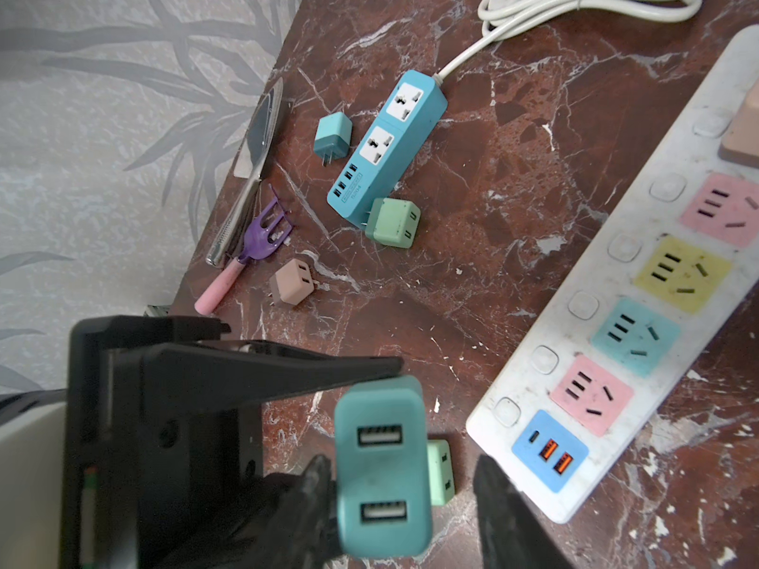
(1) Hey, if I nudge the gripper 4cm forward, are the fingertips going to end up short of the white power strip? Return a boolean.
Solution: True
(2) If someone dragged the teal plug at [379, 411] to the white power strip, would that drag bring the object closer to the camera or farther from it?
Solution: Farther.
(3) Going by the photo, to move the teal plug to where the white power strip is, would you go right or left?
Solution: Right.
